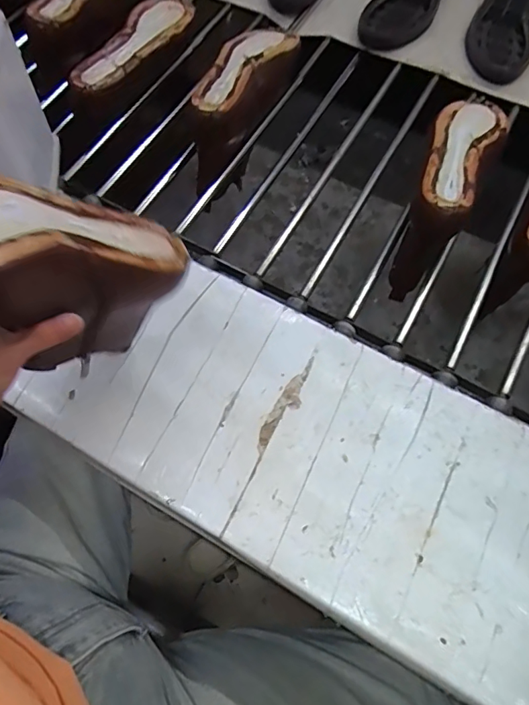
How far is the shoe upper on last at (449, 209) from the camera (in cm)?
59.3
